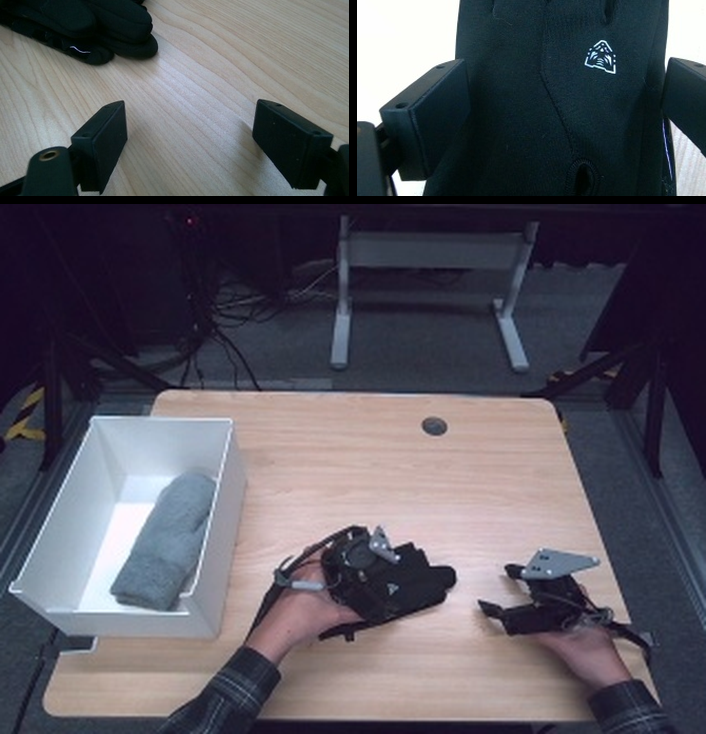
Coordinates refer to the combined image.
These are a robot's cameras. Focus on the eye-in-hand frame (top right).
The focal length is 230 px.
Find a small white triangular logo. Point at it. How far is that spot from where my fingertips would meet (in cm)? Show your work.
Where the fingertips would meet: at (571, 78), depth ≈ 11.2 cm
Small white triangular logo: at (601, 57), depth ≈ 10.5 cm
Forward = object depth - fingertip depth = 10.5 - 11.2 = -0.7 cm
Right of the fingertips ≈ 1.3 cm
Down from the fingertips ≈ -0.9 cm
Straight-line distance = √(forward² + right² + down²) = √((-0.7)² + 1.3² + (-0.9)²) = 1.7 cm
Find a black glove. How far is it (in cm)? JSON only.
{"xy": [559, 78], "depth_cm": 10.3}
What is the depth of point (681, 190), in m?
0.107
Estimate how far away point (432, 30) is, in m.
0.124
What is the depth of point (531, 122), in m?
0.099
